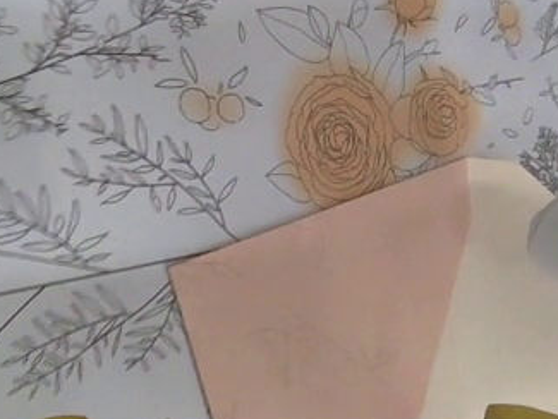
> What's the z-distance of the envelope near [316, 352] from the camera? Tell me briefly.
0.194 m or so.
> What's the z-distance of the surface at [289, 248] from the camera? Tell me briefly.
0.190 m or so.
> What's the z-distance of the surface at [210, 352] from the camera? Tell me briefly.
0.177 m or so.
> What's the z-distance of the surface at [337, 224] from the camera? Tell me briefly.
0.199 m or so.
